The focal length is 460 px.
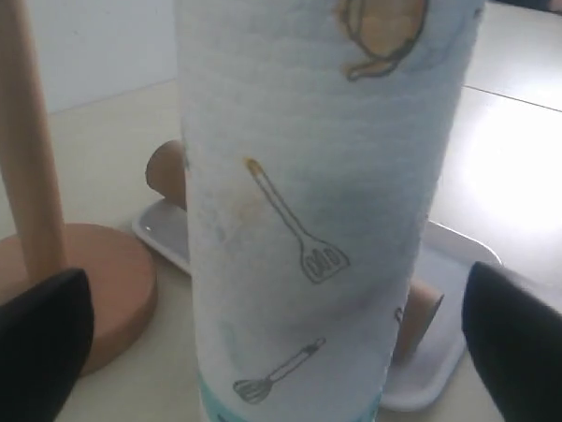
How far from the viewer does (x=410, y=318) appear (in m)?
0.273

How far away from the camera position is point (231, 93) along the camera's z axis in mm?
103

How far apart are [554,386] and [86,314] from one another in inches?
4.11

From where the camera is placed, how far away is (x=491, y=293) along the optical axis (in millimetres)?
110

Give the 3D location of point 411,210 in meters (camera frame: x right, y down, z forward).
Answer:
(0.035, 0.000, 0.124)

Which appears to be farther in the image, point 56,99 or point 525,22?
point 525,22

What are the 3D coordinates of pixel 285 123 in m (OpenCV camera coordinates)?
(0.001, -0.020, 0.101)

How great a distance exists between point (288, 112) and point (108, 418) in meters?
0.217

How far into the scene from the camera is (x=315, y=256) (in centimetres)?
12.1

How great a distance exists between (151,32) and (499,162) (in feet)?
1.538

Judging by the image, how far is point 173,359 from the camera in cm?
28.1

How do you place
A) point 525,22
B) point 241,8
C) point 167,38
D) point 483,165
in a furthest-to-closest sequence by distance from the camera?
point 525,22 → point 167,38 → point 483,165 → point 241,8

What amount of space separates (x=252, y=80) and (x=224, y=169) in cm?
2.5

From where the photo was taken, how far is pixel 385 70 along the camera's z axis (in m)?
0.096

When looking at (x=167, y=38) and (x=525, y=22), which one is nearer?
(x=167, y=38)

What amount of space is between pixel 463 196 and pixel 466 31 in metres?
0.395

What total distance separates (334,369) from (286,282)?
4.0 centimetres

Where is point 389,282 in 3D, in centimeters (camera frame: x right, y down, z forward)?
(3.2, 2.1, 13.6)

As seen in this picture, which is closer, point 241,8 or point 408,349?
point 241,8

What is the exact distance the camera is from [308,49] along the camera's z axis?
9.2 cm

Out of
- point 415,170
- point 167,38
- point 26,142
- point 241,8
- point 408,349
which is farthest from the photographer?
point 167,38

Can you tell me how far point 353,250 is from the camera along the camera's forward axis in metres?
0.122

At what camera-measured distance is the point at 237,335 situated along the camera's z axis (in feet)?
0.480
